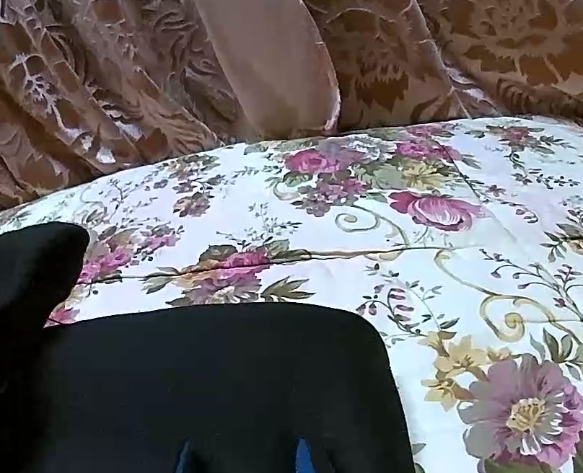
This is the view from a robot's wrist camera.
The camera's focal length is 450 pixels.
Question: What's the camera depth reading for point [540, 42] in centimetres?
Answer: 42 centimeters

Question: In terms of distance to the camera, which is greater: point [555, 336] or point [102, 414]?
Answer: point [555, 336]

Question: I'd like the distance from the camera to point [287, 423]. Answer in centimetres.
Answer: 13 centimeters

